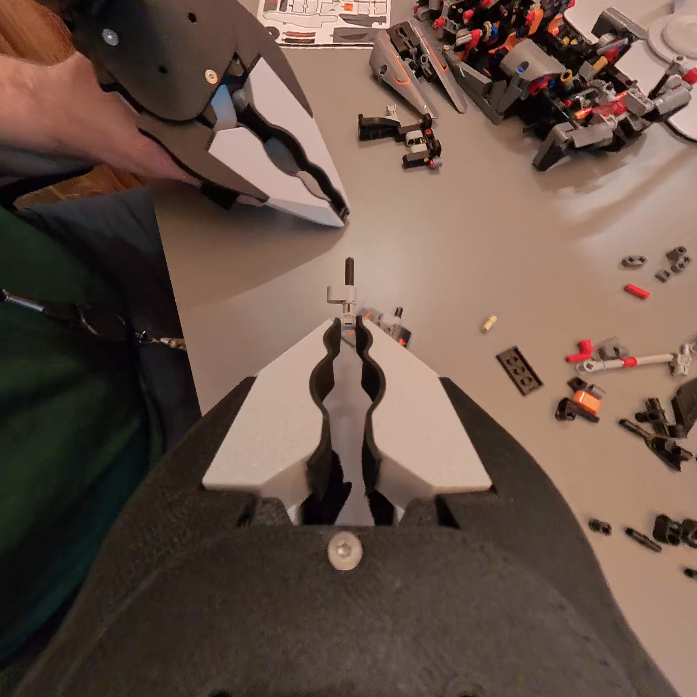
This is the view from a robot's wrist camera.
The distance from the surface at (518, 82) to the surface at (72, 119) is 32.5 centimeters.
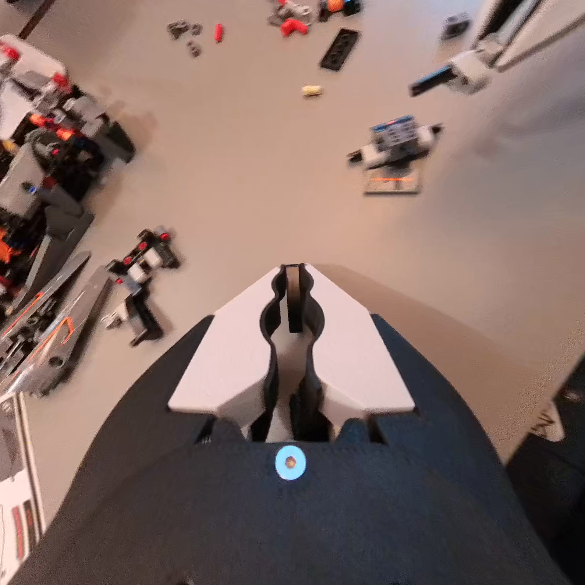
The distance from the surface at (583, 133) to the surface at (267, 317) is 19.7 centimeters.
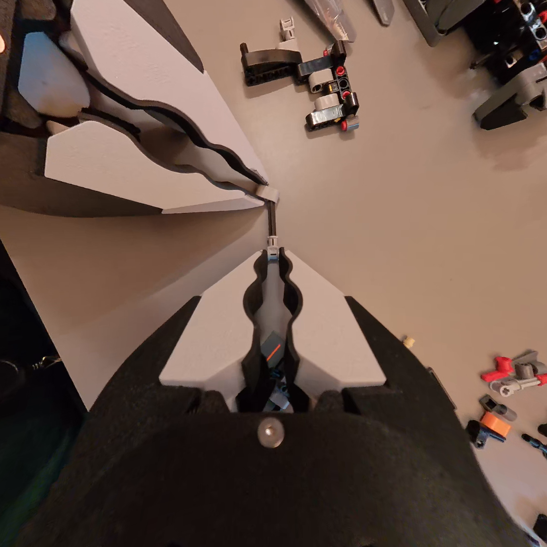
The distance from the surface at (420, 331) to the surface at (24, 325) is 29.2 centimeters.
